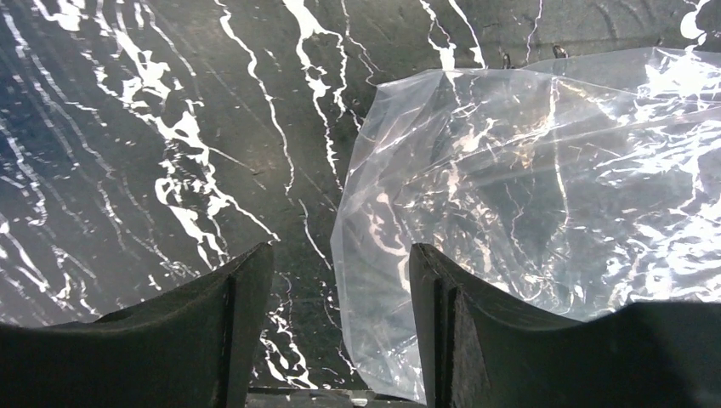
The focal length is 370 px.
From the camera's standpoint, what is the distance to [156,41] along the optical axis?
0.636ft

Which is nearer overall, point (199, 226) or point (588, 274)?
point (588, 274)

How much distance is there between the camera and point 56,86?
22.3cm

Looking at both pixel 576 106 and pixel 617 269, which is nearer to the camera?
pixel 576 106

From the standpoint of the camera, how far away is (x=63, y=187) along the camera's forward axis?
0.879 feet

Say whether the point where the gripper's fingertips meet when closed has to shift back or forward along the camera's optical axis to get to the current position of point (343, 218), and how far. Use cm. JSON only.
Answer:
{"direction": "forward", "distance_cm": 7.4}

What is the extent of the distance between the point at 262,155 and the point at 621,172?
18.6cm

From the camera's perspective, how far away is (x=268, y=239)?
0.810 feet

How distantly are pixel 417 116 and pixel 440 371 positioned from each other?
118 mm

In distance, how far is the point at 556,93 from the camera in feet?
0.534

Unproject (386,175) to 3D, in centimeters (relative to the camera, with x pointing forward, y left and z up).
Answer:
(20.3, -1.4, 1.8)

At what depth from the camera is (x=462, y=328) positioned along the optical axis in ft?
0.303

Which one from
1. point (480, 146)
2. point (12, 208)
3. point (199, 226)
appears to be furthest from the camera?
point (12, 208)

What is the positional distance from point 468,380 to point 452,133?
0.124 metres

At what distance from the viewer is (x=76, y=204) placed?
27.4cm

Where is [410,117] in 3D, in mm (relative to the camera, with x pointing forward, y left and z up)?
(184, -25, 45)

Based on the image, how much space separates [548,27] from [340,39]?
0.296 feet

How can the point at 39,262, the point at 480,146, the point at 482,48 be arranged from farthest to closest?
the point at 39,262 → the point at 480,146 → the point at 482,48

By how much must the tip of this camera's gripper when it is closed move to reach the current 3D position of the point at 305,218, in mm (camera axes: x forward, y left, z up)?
(81, 26, 10)

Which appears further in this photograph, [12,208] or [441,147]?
[12,208]

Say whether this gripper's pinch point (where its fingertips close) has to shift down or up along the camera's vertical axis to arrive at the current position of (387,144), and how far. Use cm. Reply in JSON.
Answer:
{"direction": "up", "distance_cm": 5.1}

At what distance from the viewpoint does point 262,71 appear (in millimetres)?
189

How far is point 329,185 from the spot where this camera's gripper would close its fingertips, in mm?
73

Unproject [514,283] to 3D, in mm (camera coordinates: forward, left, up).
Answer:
(219, -92, -45)

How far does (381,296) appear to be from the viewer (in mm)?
246

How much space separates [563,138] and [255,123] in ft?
0.518

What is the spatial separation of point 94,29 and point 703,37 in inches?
11.23
